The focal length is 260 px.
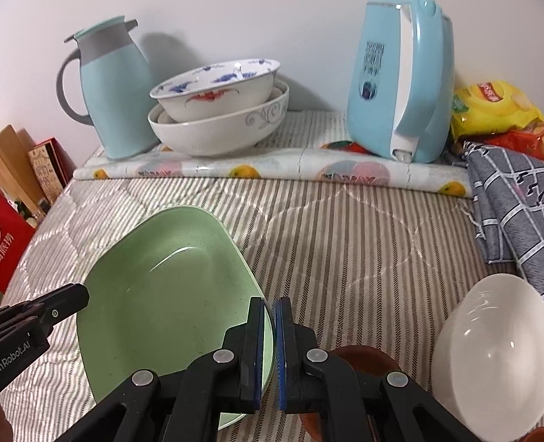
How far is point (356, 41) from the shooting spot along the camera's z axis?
0.32m

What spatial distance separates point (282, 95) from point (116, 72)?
25.1 centimetres

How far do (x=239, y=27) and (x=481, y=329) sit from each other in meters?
0.50

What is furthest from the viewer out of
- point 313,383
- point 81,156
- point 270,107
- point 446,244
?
point 81,156

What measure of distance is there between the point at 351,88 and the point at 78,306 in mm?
374

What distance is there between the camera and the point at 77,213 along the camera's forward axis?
315 mm

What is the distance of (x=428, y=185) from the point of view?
0.831 feet

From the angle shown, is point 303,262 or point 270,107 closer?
point 303,262

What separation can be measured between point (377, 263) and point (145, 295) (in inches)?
7.67

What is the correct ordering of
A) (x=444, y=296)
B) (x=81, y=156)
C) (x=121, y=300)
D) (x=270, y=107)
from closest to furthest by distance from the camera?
(x=121, y=300) < (x=444, y=296) < (x=270, y=107) < (x=81, y=156)

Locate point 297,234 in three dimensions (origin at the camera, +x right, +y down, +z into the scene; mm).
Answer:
(24, 13, 248)

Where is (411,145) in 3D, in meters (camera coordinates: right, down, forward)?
(0.160, -0.089, 0.261)

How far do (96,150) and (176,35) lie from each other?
0.28 meters

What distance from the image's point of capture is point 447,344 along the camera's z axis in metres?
0.12

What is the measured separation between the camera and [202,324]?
0.486ft

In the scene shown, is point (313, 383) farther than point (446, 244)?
No

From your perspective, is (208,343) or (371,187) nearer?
(208,343)

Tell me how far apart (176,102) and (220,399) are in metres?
0.29

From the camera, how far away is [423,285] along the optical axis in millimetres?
198

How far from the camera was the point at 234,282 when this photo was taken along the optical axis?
14.7 cm

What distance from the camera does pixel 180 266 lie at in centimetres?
16.8

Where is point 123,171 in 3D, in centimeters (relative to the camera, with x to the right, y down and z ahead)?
(-21.9, -7.6, 33.5)

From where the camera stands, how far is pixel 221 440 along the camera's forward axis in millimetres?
135
